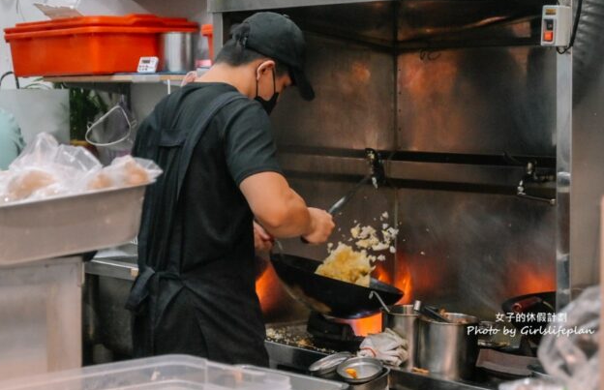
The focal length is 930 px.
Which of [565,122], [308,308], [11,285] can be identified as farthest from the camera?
[308,308]

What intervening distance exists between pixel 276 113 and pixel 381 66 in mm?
604

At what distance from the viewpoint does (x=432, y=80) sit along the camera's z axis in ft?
12.2

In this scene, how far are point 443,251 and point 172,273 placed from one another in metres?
1.43

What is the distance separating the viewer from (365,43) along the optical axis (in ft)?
11.9

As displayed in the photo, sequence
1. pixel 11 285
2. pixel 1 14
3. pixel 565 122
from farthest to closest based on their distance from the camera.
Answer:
pixel 1 14, pixel 565 122, pixel 11 285

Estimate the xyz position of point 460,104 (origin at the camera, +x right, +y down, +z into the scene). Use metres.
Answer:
(0.62, -0.36, 3.64)

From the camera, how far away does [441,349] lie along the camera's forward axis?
2.79 meters

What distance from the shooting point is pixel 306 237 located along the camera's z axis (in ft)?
8.97

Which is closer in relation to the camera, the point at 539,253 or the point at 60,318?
the point at 60,318

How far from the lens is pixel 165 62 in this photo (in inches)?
158

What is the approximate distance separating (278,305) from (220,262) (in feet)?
2.88

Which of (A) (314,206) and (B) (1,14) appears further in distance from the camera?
(B) (1,14)

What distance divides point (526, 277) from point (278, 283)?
36.3 inches

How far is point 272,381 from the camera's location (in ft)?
4.64

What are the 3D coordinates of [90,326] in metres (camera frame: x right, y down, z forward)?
(-0.91, 0.57, 3.98)

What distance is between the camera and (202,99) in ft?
8.49

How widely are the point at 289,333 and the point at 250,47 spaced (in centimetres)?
115

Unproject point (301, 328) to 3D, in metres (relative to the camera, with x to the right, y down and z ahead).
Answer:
(0.00, 0.49, 3.42)

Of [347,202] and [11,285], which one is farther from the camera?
[347,202]

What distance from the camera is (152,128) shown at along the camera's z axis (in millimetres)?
2680

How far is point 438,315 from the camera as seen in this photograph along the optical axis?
2.91 metres

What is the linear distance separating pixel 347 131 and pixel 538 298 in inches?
40.0
